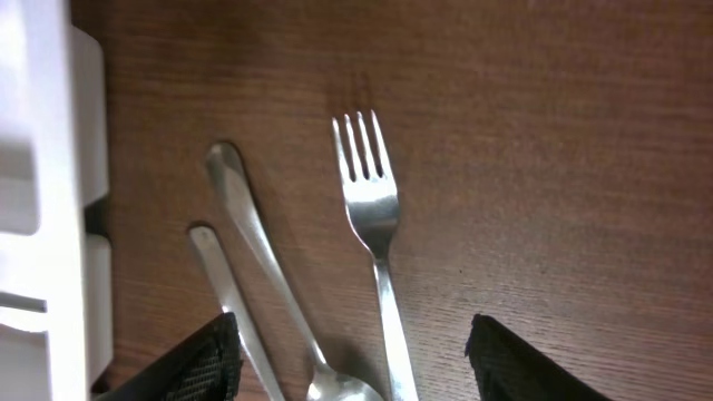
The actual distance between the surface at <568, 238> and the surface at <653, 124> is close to 6 cm.
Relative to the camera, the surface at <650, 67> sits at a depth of 16 cm.
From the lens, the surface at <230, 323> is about 9 cm away.
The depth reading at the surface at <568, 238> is 17 cm.
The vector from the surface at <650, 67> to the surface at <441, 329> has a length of 15 cm.
